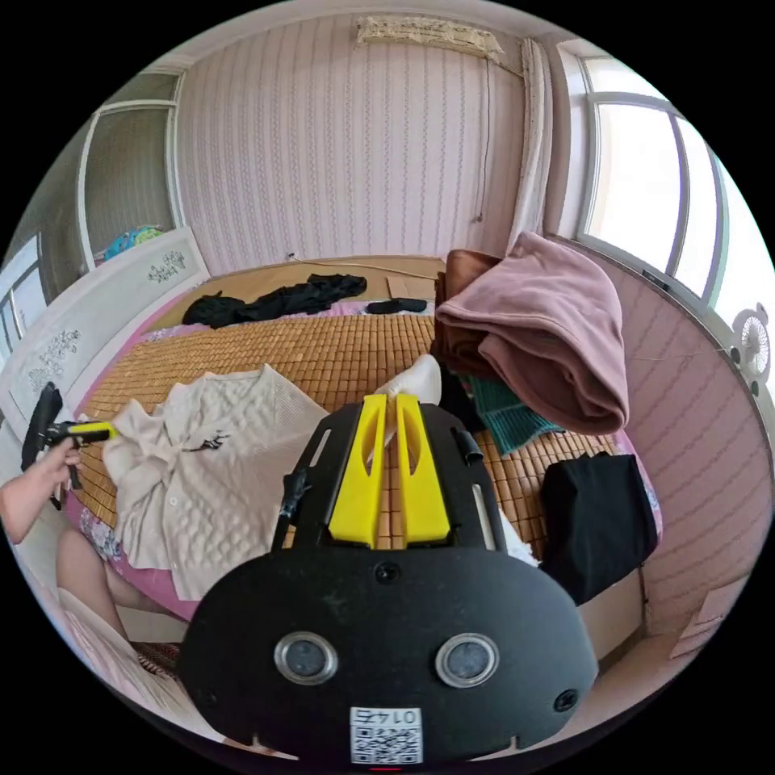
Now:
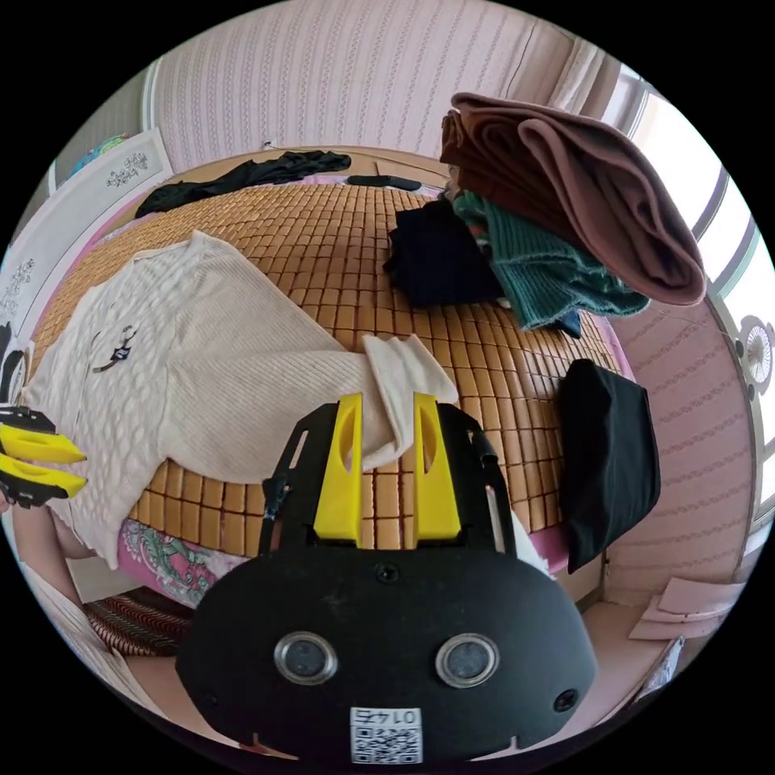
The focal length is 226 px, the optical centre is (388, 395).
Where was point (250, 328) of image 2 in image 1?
hidden
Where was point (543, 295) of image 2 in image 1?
[517, 429]
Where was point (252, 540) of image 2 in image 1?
hidden
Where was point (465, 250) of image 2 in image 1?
[459, 400]
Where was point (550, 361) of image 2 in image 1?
[538, 461]
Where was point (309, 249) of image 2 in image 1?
[349, 396]
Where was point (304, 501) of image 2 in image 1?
on the gripper
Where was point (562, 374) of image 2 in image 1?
[547, 470]
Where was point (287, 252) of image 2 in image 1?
[333, 398]
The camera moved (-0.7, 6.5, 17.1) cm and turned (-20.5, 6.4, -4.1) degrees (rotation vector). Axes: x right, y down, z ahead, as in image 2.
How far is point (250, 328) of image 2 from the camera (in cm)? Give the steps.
In image 1: hidden, so can't triangulate
Estimated depth ≈ 26.9 cm
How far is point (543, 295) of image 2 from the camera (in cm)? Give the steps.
In image 1: (517, 429)
Lens distortion: too large to triangulate
Estimated depth ≈ 23.9 cm
